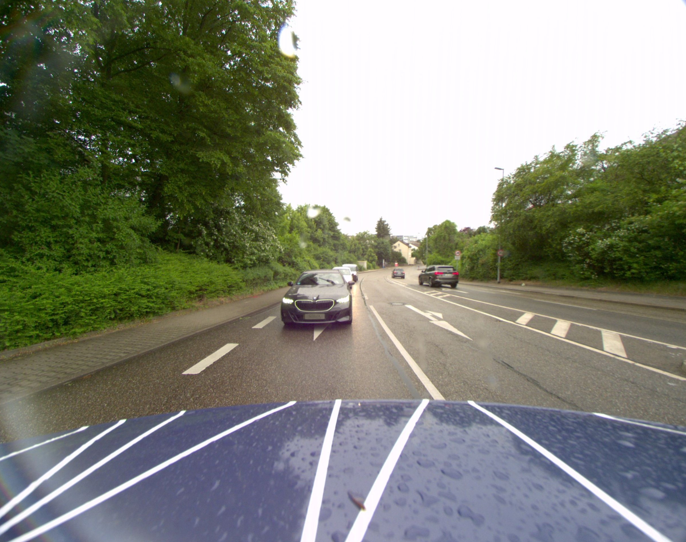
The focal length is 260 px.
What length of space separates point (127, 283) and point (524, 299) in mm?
16124

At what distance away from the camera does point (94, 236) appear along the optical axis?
623 cm

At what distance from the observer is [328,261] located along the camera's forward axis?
1444 inches

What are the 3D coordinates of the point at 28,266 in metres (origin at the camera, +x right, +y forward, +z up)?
(-6.76, 5.44, 0.09)

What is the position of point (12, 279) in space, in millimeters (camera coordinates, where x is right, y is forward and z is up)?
(-6537, 5003, -175)

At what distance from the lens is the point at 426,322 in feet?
25.2

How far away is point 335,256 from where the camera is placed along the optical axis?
3918 cm

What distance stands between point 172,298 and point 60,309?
2673mm

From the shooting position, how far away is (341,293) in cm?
718

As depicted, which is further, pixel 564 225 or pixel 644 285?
pixel 564 225

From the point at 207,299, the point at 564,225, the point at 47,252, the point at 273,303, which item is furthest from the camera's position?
the point at 564,225

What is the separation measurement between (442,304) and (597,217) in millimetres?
14437

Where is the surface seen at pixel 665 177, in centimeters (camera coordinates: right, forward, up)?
(1448, 1184, 422)

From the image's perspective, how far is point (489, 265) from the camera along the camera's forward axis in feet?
82.3

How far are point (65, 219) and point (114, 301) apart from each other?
7.55 feet

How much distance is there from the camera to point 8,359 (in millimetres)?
4325

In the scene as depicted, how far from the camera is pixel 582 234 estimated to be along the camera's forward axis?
14345mm

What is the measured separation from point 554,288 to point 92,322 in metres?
23.1

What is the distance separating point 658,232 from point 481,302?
26.3ft

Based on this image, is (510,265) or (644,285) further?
(510,265)

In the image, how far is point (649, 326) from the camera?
7.41 meters

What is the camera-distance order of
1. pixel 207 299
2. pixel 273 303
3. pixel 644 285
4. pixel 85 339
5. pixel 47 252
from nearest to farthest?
pixel 85 339 → pixel 47 252 → pixel 207 299 → pixel 273 303 → pixel 644 285

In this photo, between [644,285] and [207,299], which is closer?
[207,299]
